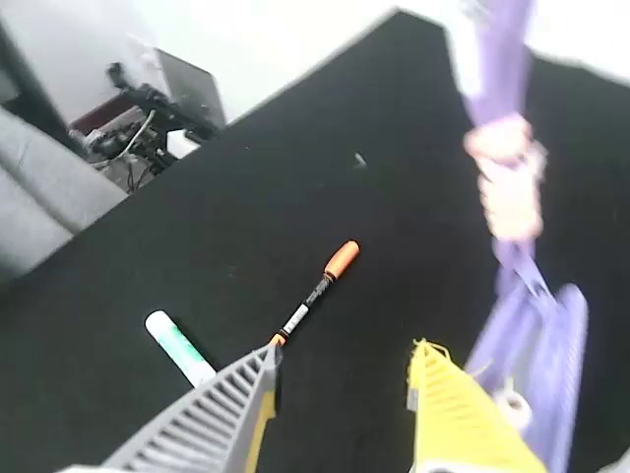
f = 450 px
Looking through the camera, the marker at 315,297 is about 399 mm away.
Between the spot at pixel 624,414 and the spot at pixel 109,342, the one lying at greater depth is the spot at pixel 109,342.
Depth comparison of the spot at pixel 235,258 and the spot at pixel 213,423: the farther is the spot at pixel 235,258.
